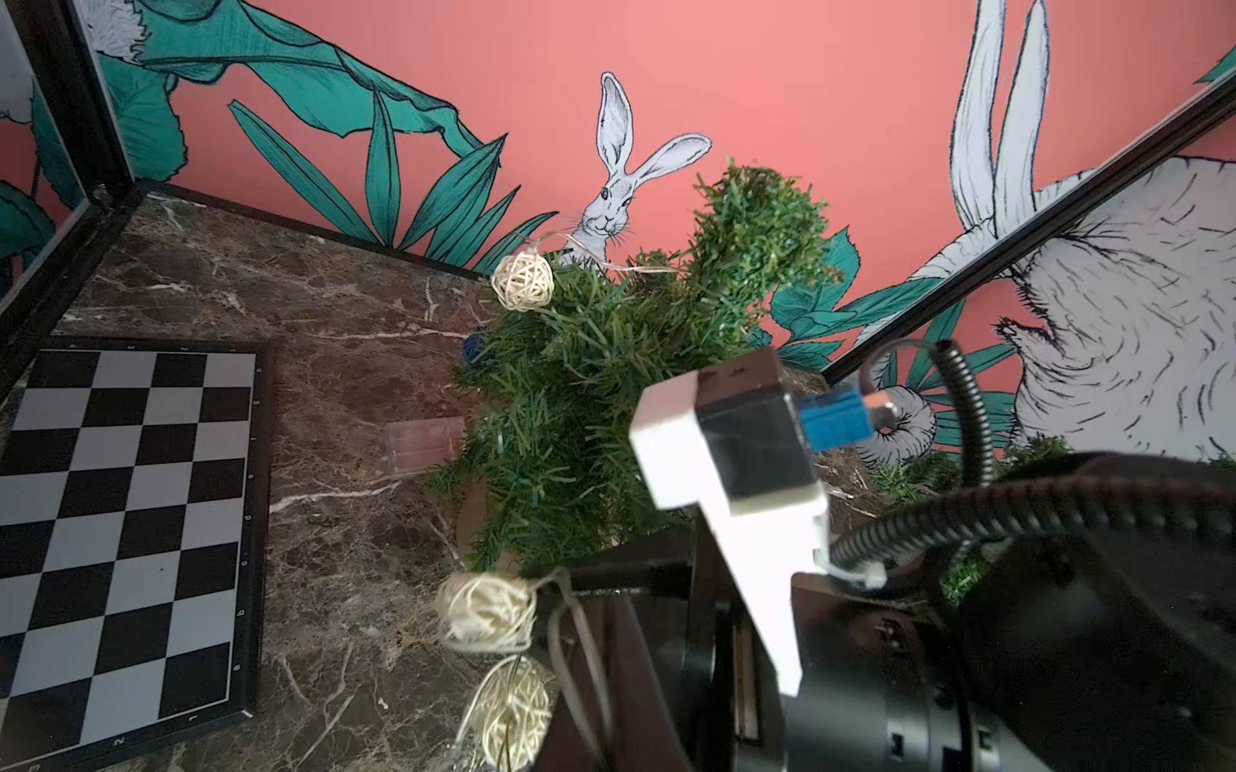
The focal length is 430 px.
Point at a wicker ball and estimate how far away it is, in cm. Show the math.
Pixel: (521, 280)
Edges: (494, 289), (552, 274)
Size in pixels = √((552 - 494)² + (289 - 274)²) = 60 px
Real size ≈ 3.1 cm
Distance = focal length × real size / size in pixels = 430 × 3.1 / 60 = 22.2 cm
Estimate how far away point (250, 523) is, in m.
0.330
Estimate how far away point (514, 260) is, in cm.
22.4
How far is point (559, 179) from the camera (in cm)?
56.2
